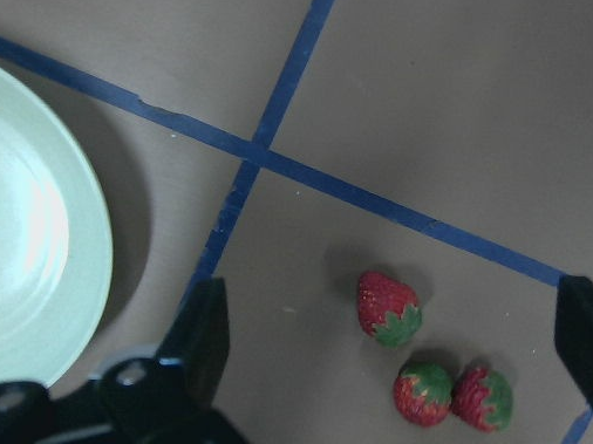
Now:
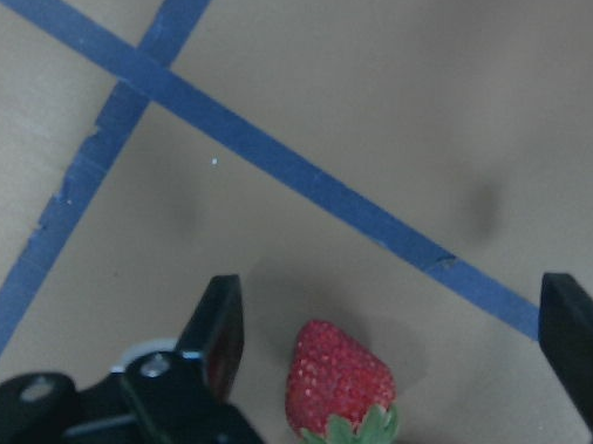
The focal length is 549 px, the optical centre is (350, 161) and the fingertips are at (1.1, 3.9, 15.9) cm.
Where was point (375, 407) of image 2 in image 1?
[408, 304]
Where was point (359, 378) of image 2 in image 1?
[396, 293]
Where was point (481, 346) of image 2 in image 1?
[462, 270]
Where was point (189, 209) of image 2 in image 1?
[288, 222]
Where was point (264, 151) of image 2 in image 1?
[323, 182]
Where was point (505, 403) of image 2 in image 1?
[484, 303]
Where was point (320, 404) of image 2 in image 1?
[379, 308]
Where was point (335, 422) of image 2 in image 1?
[389, 315]
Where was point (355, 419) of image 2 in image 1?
[399, 312]
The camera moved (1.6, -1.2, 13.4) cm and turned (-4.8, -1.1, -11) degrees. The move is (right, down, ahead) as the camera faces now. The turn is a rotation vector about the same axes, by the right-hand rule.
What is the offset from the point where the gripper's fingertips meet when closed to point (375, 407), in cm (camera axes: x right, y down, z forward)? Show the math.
In image 1: (408, 304)
Lens distortion: small
With the camera's turn undone = (408, 304) rotated by (4.8, 1.1, 11) degrees = (394, 266)
Parallax in y = 266 − 407 = -141 px
Pixels from centre = 266 − 161 = 105 px
Depth = (focal length × move down − pixels from centre × move ahead) ÷ parallax = (549 × (-1.2) − 105 × 13.4) ÷ (-141) = (-658.8 − 1407) ÷ (-141) = -2065.8 ÷ (-141) = 14.7 cm
Right of the camera = (x − centre x) × depth ÷ focal length = (375 − 350) × 14.7 ÷ 549 = 0.7 cm
Down from the camera = (y − centre y) × depth ÷ focal length = (407 − 161) × 14.7 ÷ 549 = 6.6 cm
Offset = (right, down, depth) − fingertips = (0.7, 6.6, 14.7) − (1.1, 3.9, 15.9) = (-0.4, 2.7, -1.2) cm
Is that point where the fingertips would close? no
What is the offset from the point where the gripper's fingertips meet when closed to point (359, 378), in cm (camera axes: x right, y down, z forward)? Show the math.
In image 1: (396, 293)
Lens distortion: small
With the camera's turn undone = (396, 293) rotated by (4.8, 1.1, 11) degrees = (384, 253)
Parallax in y = 253 − 378 = -125 px
Pixels from centre = 253 − 161 = 92 px
Depth = (focal length × move down − pixels from centre × move ahead) ÷ parallax = (549 × (-1.2) − 92 × 13.4) ÷ (-125) = (-658.8 − 1232.8) ÷ (-125) = -1891.6 ÷ (-125) = 15.1 cm
Right of the camera = (x − centre x) × depth ÷ focal length = (359 − 350) × 15.1 ÷ 549 = 0.2 cm
Down from the camera = (y − centre y) × depth ÷ focal length = (378 − 161) × 15.1 ÷ 549 = 6.0 cm
Offset = (right, down, depth) − fingertips = (0.2, 6.0, 15.1) − (1.1, 3.9, 15.9) = (-0.9, 2.1, -0.8) cm
Is that point where the fingertips would close? no
